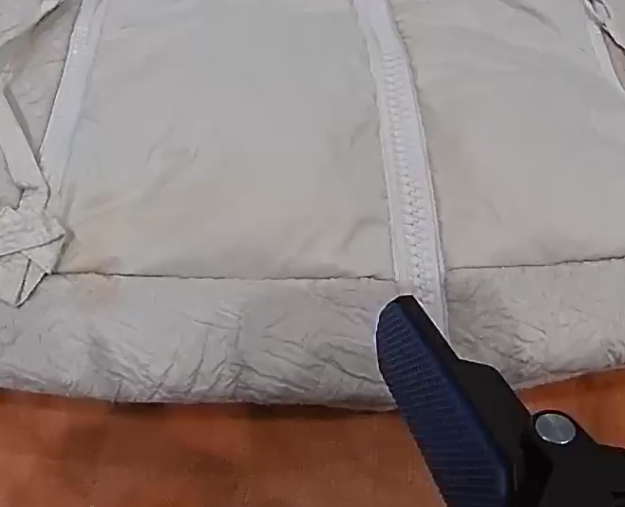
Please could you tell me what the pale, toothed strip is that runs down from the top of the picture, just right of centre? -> It is a white zipper.
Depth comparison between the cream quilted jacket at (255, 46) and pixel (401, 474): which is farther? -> The cream quilted jacket at (255, 46).
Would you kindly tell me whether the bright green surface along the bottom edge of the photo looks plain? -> That surface is orange, not green.
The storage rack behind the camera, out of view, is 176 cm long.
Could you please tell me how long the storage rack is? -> 176 cm
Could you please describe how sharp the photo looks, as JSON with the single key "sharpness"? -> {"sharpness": "slightly soft"}
